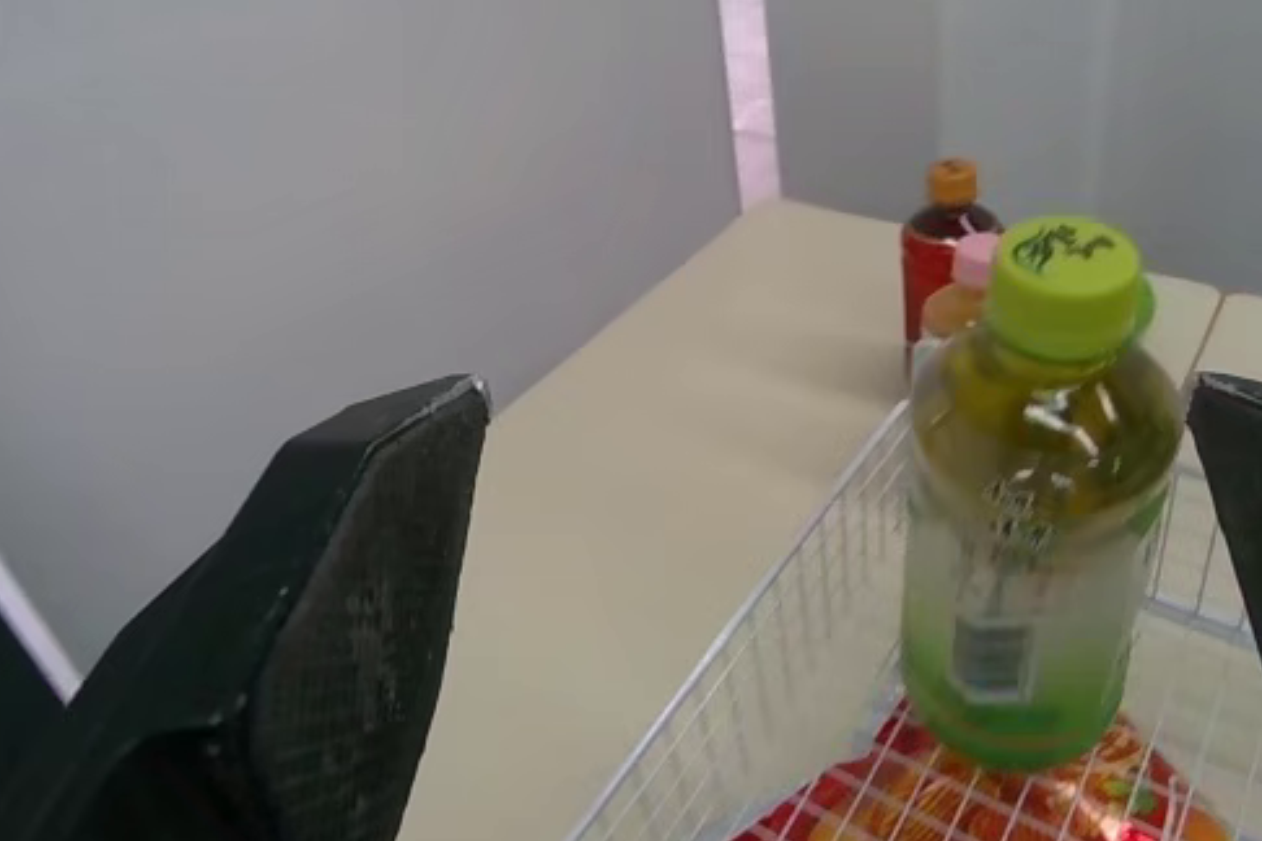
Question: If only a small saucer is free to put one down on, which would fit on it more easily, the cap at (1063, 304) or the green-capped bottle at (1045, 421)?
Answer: the cap

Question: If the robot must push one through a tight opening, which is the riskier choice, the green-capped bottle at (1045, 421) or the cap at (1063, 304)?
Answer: the green-capped bottle

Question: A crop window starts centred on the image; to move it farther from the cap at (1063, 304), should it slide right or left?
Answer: left

